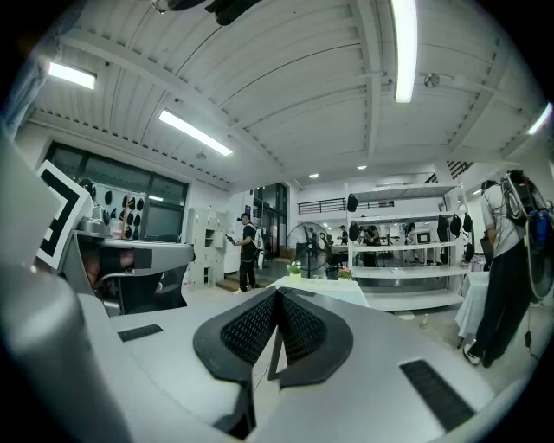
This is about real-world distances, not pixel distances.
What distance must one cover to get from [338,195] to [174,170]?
7.887 m

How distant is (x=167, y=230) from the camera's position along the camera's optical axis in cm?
257.9

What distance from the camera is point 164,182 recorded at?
254.6cm

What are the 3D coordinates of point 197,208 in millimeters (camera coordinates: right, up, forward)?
(-1773, 362, 2631)

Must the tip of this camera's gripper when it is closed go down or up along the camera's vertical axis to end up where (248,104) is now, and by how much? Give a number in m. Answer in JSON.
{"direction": "up", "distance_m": 1.663}

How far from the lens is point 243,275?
2.418m

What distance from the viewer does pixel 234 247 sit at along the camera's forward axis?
11.296 feet

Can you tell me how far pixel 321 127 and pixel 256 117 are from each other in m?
1.029

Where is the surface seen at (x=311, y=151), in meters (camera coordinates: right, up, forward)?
(0.676, 1.468, 2.402)

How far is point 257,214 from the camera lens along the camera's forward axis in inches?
223.93

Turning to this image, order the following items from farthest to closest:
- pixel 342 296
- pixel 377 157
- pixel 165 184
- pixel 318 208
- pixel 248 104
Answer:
1. pixel 318 208
2. pixel 165 184
3. pixel 377 157
4. pixel 248 104
5. pixel 342 296

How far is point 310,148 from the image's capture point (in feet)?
7.549

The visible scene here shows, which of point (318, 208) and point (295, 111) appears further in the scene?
point (318, 208)

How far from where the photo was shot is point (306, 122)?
168.3 centimetres

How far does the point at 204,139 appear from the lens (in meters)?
1.536

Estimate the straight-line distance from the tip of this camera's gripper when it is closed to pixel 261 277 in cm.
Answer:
317.1

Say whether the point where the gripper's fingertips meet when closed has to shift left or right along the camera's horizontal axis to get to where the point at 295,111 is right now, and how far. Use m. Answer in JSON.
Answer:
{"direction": "right", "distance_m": 0.257}

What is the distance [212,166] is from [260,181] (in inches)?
50.20

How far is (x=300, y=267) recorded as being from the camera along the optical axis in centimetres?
111.4

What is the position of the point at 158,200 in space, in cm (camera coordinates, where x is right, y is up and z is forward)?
(-280.4, 56.9, 243.2)

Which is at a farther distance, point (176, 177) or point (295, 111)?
point (176, 177)

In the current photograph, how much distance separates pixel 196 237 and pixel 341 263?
11.636ft

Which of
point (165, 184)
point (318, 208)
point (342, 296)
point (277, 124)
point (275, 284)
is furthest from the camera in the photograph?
point (318, 208)

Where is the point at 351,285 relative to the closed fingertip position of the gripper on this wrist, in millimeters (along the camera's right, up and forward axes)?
(596, -443, 810)

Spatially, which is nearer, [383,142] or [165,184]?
[383,142]

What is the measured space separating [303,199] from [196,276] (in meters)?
7.573

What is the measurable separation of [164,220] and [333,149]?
4.050m
